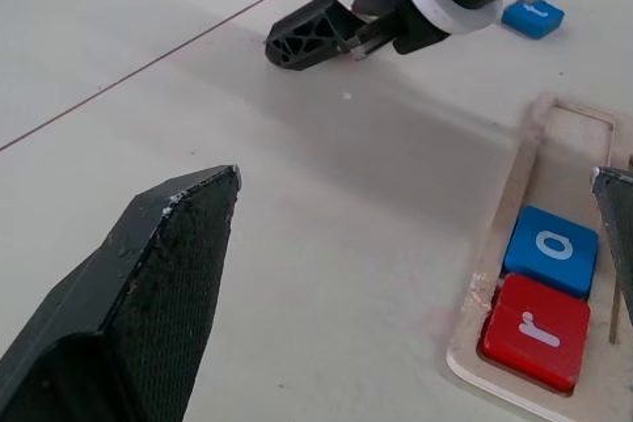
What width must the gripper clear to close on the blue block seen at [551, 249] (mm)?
31 mm
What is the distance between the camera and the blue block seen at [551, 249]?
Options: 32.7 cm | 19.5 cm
19.5 cm
